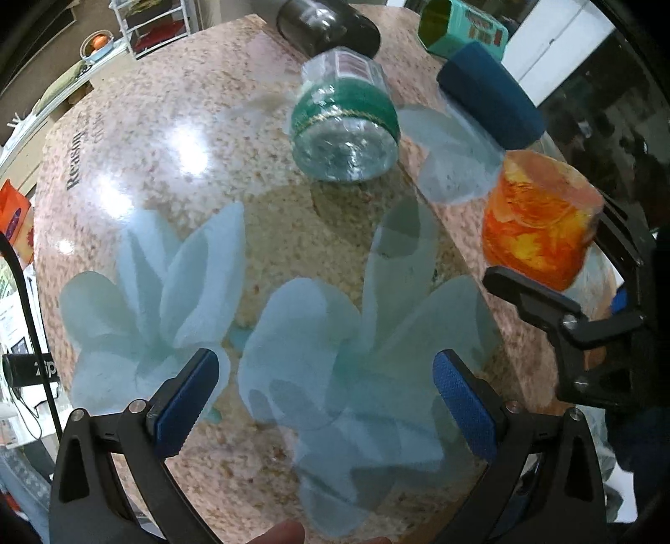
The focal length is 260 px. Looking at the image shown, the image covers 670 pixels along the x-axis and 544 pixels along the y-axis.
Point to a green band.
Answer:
[347,98]

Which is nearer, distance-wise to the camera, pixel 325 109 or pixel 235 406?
pixel 325 109

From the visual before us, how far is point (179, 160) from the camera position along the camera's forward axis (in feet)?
0.503

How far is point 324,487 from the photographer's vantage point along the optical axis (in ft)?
0.422

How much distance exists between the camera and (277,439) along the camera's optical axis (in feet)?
0.432

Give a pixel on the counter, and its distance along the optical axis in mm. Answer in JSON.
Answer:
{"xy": [138, 176], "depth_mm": 147}

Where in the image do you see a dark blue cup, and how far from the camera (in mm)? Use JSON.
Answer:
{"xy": [490, 96], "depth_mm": 165}

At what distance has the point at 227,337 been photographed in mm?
139

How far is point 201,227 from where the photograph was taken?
0.148m

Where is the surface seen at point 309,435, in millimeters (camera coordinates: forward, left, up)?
(135, 12, -95)

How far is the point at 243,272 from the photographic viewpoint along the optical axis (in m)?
0.147

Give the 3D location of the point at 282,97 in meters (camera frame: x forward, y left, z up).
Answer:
(0.175, 0.040, 0.153)

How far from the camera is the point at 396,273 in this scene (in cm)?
16.0

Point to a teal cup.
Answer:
[460,25]

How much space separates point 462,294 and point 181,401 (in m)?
0.175

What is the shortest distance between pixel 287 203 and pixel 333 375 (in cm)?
11.0

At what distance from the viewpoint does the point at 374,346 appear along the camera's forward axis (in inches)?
5.91

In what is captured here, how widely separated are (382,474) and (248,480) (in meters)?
0.089

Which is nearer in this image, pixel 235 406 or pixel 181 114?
pixel 235 406

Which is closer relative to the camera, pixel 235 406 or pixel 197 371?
pixel 197 371

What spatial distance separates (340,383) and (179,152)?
0.198 meters
